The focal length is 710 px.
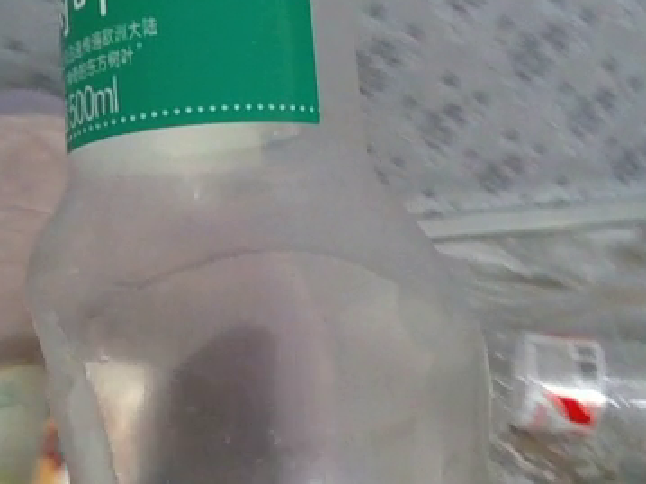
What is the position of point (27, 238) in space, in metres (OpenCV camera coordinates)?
(-0.140, -0.002, 0.328)

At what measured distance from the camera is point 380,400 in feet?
0.251

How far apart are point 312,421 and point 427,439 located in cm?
1.4

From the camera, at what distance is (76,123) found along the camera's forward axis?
9.1 centimetres

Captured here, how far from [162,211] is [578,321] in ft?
1.770

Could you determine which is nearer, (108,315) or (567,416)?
(108,315)

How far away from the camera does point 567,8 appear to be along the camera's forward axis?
0.475 meters

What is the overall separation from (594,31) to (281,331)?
0.484 metres

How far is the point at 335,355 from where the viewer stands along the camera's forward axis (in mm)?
76

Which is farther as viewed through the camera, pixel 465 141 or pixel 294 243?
pixel 465 141

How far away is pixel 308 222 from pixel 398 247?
0.039 feet

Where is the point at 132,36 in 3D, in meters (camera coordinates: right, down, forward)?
(-0.023, -0.025, 0.086)

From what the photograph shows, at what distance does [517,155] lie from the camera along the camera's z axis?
0.592 m

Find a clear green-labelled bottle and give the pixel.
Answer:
(245,297)

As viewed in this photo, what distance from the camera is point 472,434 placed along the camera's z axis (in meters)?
0.083

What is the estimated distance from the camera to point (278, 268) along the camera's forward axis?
78 millimetres

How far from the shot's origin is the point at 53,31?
444 mm

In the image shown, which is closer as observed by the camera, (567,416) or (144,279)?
(144,279)
